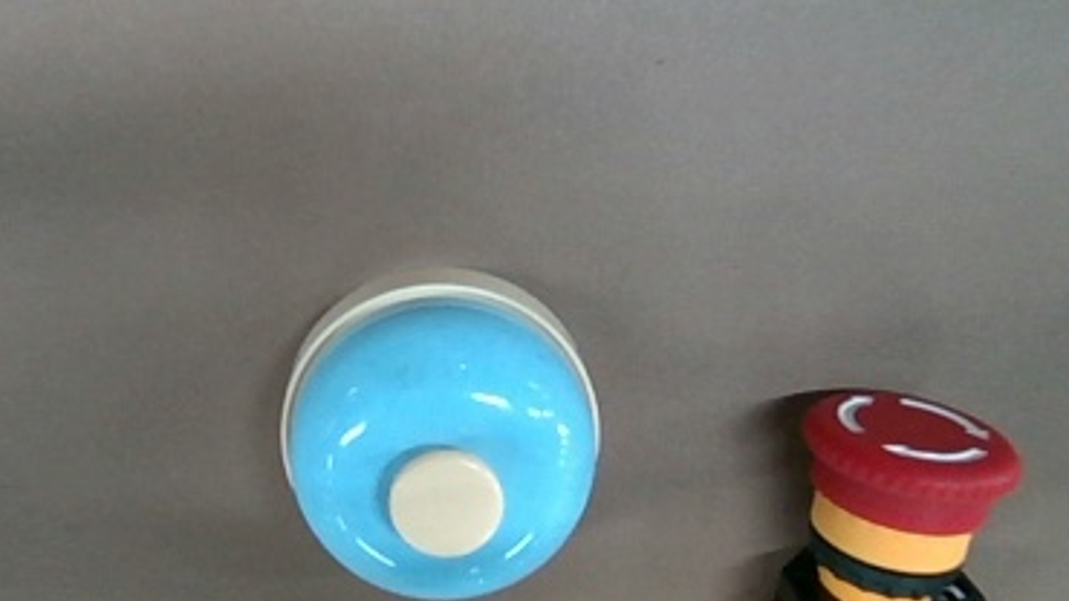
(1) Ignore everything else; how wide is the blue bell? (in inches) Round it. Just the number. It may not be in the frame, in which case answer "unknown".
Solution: 2
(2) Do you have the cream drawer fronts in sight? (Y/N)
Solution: N
